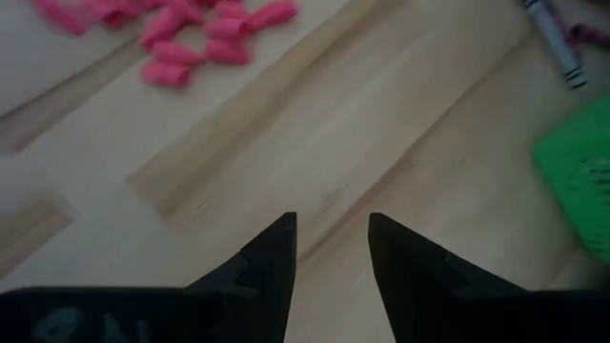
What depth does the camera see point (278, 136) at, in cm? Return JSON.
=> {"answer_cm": 18}
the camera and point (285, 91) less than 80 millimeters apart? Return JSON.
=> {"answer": false}
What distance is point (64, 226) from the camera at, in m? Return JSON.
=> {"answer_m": 0.15}
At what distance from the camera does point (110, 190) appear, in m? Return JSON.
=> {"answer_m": 0.15}
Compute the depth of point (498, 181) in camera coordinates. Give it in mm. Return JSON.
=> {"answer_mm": 206}
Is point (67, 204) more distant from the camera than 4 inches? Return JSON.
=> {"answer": true}
